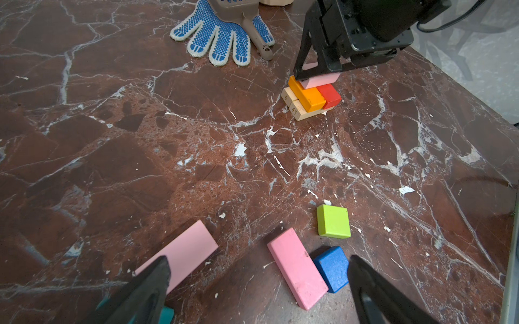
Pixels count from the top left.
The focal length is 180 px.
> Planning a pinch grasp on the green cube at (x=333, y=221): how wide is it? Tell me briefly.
That'd be about 3.5 cm.
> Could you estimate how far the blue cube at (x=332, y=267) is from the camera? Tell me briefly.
The camera is 17.9 cm from the blue cube at (x=332, y=267).
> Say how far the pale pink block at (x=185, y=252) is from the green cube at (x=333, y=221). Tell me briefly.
About 15.2 cm apart.
